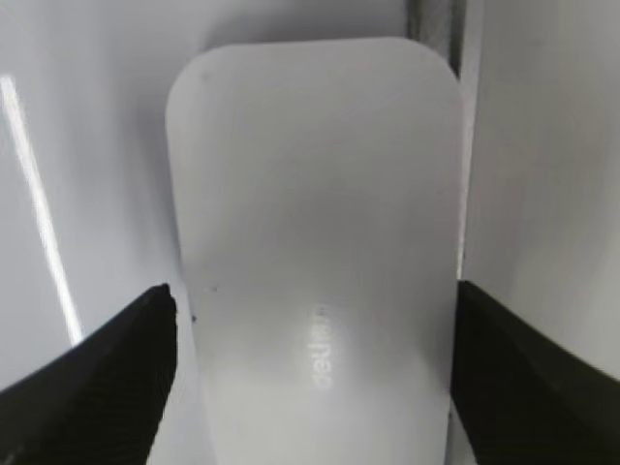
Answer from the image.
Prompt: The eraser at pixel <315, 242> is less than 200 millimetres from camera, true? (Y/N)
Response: Y

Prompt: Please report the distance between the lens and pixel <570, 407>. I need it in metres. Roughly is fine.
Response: 0.07 metres

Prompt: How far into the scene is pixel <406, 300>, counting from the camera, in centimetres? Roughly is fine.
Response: 10 centimetres

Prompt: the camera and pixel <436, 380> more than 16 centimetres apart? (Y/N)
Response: N

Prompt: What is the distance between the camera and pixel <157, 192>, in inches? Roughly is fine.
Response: 5 inches

